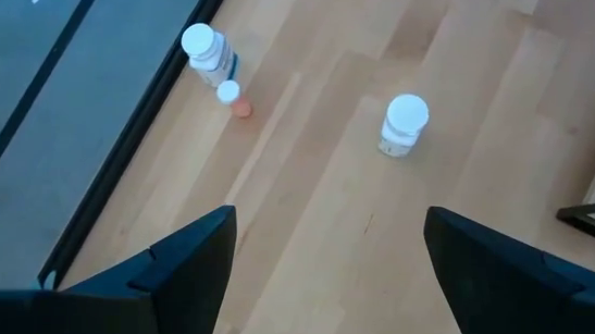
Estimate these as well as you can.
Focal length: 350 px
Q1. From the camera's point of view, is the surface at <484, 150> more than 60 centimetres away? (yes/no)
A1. No.

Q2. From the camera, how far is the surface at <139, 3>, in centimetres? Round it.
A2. 157

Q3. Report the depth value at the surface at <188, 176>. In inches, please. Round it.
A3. 18

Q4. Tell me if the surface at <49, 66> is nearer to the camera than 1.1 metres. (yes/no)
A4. No.

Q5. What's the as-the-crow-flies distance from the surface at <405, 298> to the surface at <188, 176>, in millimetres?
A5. 297

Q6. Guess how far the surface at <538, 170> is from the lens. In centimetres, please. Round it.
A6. 38

